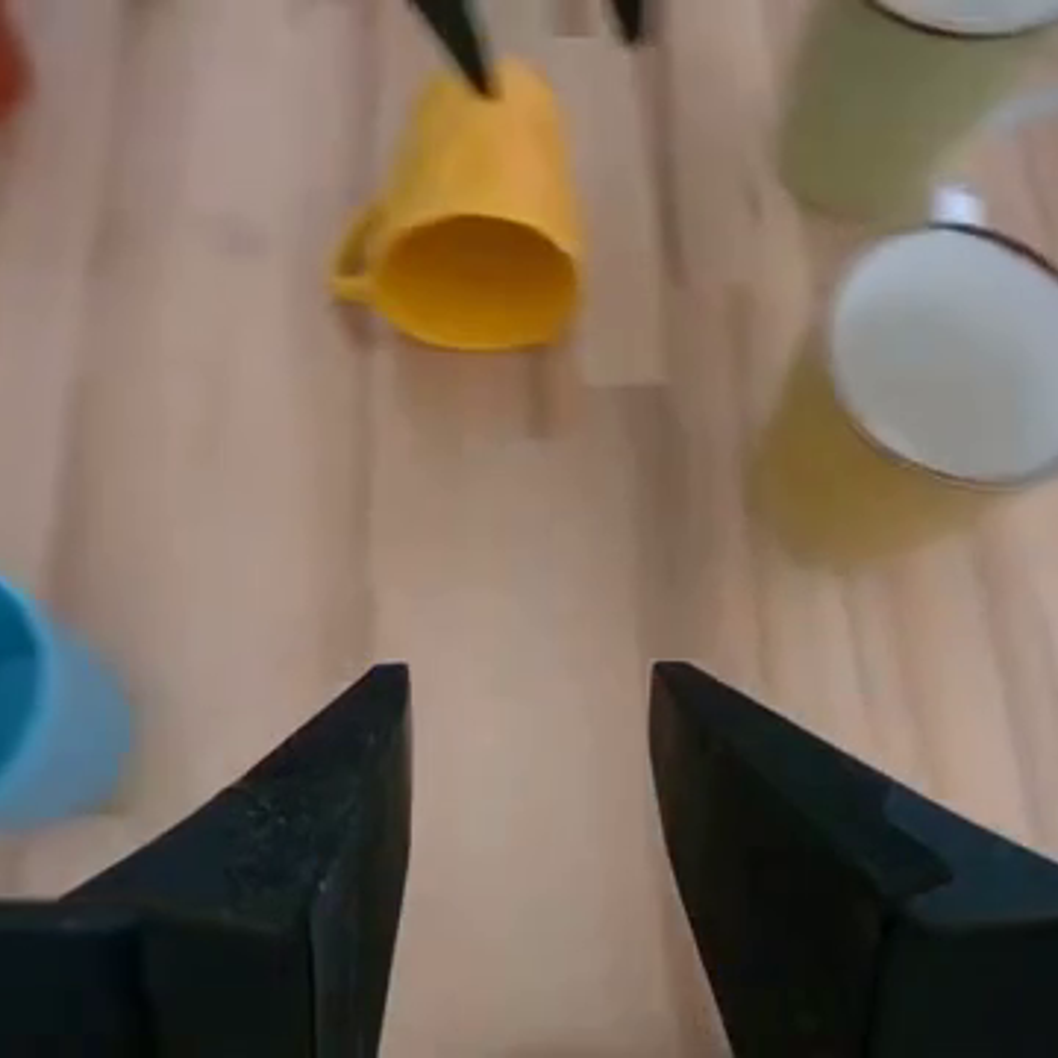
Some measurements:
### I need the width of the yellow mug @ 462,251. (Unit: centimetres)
8.5 cm

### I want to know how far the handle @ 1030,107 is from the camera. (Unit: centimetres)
42.0 cm

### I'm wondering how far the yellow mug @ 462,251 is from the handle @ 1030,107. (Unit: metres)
0.260 m

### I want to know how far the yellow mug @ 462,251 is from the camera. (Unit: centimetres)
42.5 cm

